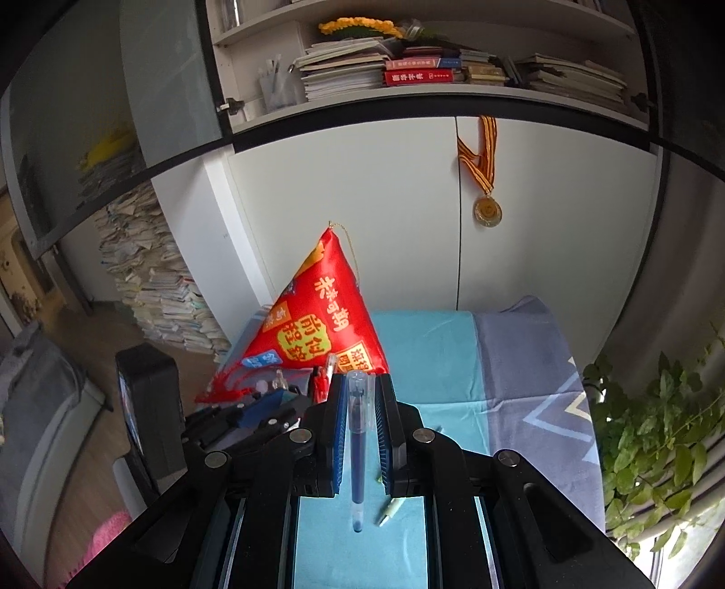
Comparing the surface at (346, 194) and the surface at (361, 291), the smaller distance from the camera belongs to the surface at (346, 194).
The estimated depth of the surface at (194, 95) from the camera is 40 cm.
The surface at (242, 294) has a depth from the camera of 76 cm.
